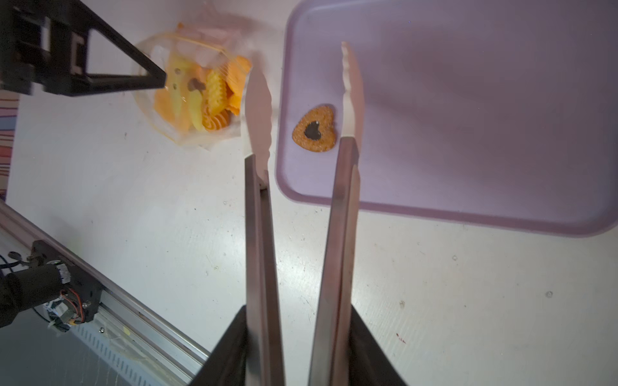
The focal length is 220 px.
What's the depth to the lilac tray at column 468, row 100?
223 mm
What's the depth to the point at column 121, row 348?
369 mm
What's the depth to the point at column 501, row 115?
215 mm
